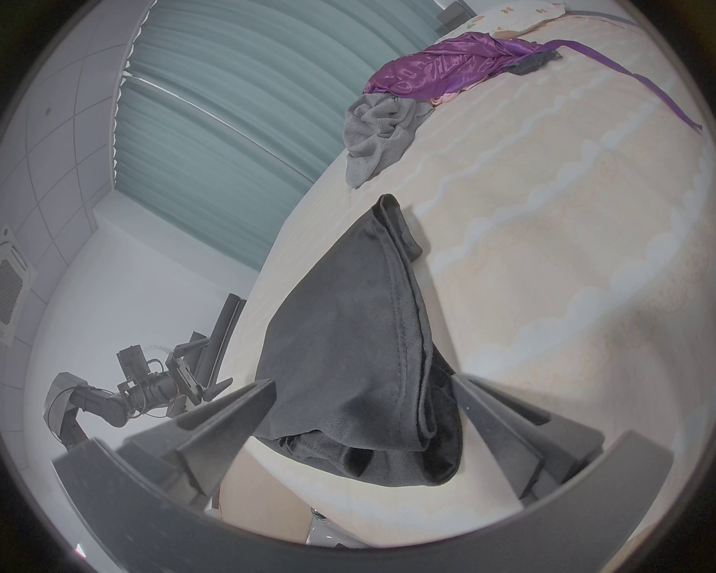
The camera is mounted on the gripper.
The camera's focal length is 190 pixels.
Camera distance of point (411, 186)?
A. 3.2 ft
B. 1.5 ft
C. 0.7 ft
D. 0.3 ft
C
Estimate the distance from the camera to point (219, 153).
A. 4.2 ft
B. 7.0 ft
A
Tell me: point (434, 400) or point (206, 285), which is nearer the camera?
A. point (434, 400)
B. point (206, 285)
A
Are the camera and point (232, 285) less than 3.6 ft apart?
A. Yes
B. No
B
Camera distance of point (188, 289)?
A. 4.5 ft
B. 10.3 ft
C. 6.9 ft
D. 3.0 ft
C
Checking: how far is point (275, 150) from my camera right now?
A. 7.4 ft
B. 4.3 ft
C. 12.7 ft
B
